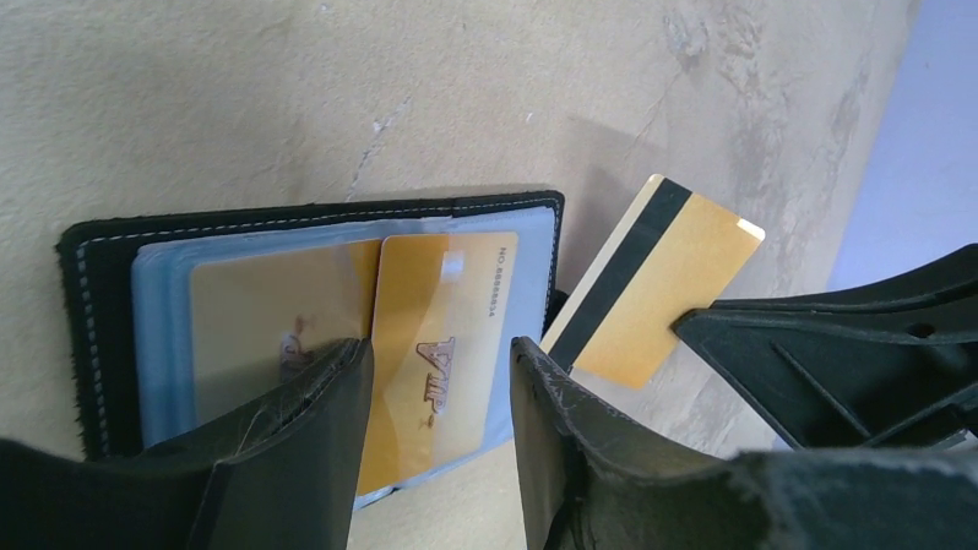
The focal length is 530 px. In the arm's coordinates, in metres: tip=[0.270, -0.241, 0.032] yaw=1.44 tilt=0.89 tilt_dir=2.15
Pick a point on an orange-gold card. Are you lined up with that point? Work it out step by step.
Orange-gold card: pixel (445, 273)
Going straight down, the gripper lands at: (402, 331)
Offset right in the picture: about 0.016 m
Offset up in the picture: about 0.015 m
Picture right, in the arm's axes = (cos(yaw), sin(yaw)) = (cos(1.44), sin(1.44)) = (0.130, 0.991)
Picture up, in the arm's axes = (-sin(yaw), cos(yaw)) = (-0.991, 0.130)
Move = offset right * picture right + offset up * picture up = 0.016 * (0.130, 0.991) + 0.015 * (-0.991, 0.130) = (-0.013, 0.018) m
New position = tip + move = (0.270, -0.241) + (-0.013, 0.018) = (0.257, -0.223) m
Distance to move = sqrt((-0.013)^2 + 0.018^2) = 0.022 m
Lined up (within 0.02 m)? 0.022 >= 0.02, so no
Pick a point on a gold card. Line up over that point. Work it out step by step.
Gold card: pixel (283, 301)
Going straight down, the gripper lands at: (402, 331)
Offset right in the picture: about -0.036 m
Offset up in the picture: about 0.018 m
Picture right, in the arm's axes = (cos(yaw), sin(yaw)) = (cos(1.44), sin(1.44)) = (0.130, 0.991)
Picture up, in the arm's axes = (-sin(yaw), cos(yaw)) = (-0.991, 0.130)
Move = offset right * picture right + offset up * picture up = -0.036 * (0.130, 0.991) + 0.018 * (-0.991, 0.130) = (-0.023, -0.033) m
New position = tip + move = (0.270, -0.241) + (-0.023, -0.033) = (0.247, -0.274) m
Distance to move = sqrt((-0.023)^2 + (-0.033)^2) = 0.040 m
Lined up to begin with (within 0.02 m)? 0.040 >= 0.02, so no
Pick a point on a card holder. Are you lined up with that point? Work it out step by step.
Card holder: pixel (99, 244)
Going straight down, the gripper lands at: (402, 331)
Offset right in the picture: about -0.071 m
Offset up in the picture: about 0.039 m
Picture right, in the arm's axes = (cos(yaw), sin(yaw)) = (cos(1.44), sin(1.44)) = (0.130, 0.991)
Picture up, in the arm's axes = (-sin(yaw), cos(yaw)) = (-0.991, 0.130)
Move = offset right * picture right + offset up * picture up = -0.071 * (0.130, 0.991) + 0.039 * (-0.991, 0.130) = (-0.048, -0.065) m
New position = tip + move = (0.270, -0.241) + (-0.048, -0.065) = (0.222, -0.306) m
Distance to move = sqrt((-0.048)^2 + (-0.065)^2) = 0.081 m
Lined up (within 0.02 m)? 0.081 >= 0.02, so no
